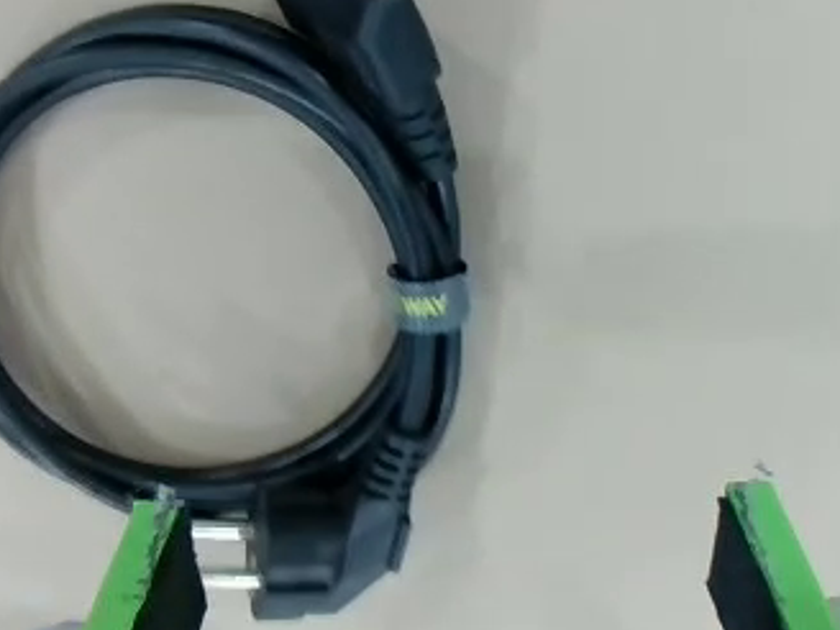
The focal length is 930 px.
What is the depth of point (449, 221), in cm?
20.9
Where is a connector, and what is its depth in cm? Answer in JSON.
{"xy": [344, 1], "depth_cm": 18.1}
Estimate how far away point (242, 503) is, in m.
0.24
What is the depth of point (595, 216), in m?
0.23
